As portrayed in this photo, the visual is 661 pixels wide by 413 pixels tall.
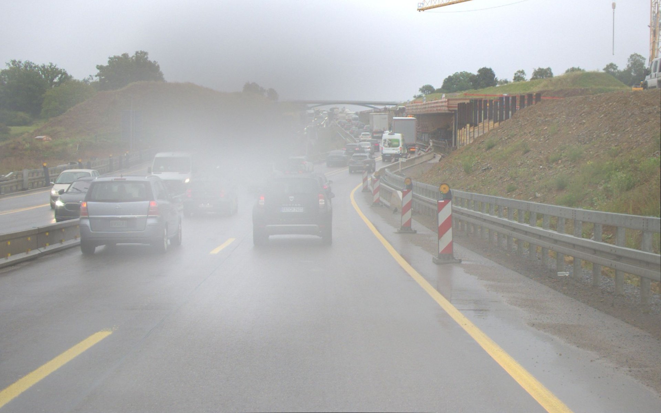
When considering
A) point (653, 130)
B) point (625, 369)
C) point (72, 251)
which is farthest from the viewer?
point (653, 130)

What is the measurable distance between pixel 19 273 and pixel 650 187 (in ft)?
65.9

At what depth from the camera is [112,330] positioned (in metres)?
12.2

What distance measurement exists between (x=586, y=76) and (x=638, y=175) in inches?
600

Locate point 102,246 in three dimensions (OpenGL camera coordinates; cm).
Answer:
(-440, -85, -2301)

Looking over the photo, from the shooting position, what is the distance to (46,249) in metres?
22.7

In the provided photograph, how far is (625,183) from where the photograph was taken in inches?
1405

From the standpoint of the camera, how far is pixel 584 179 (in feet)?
131

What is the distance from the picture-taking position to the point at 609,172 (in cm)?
4144

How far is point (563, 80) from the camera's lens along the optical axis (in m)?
21.6

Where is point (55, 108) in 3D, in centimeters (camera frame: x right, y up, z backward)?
(-526, 180, -2277)

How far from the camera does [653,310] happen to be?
1469 cm

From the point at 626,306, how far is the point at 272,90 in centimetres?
1218

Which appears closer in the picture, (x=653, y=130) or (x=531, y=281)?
(x=531, y=281)

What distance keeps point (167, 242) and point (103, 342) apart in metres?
12.3

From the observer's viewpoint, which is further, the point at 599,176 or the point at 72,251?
the point at 599,176

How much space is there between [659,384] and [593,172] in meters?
33.3

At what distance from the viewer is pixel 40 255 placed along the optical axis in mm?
22382

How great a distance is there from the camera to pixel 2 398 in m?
8.20

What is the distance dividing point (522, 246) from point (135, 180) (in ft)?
28.4

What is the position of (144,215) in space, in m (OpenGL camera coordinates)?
(-3.61, -0.26, -23.15)

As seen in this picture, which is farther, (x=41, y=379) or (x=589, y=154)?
(x=589, y=154)

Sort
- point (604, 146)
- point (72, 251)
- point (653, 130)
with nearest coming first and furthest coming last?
point (72, 251)
point (653, 130)
point (604, 146)
